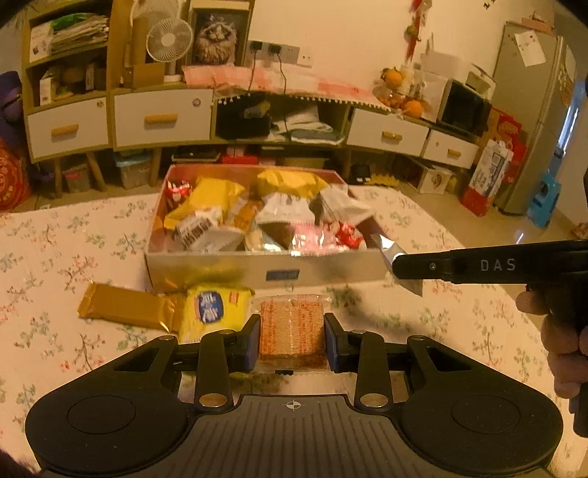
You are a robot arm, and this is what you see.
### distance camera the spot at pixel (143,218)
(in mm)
322 mm

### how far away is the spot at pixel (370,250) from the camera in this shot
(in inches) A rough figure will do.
11 in

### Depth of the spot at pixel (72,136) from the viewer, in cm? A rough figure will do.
69 cm

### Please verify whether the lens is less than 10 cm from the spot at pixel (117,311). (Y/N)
N

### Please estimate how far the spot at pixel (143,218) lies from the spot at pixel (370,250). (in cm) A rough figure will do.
28 cm

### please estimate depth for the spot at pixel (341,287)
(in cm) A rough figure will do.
29 cm

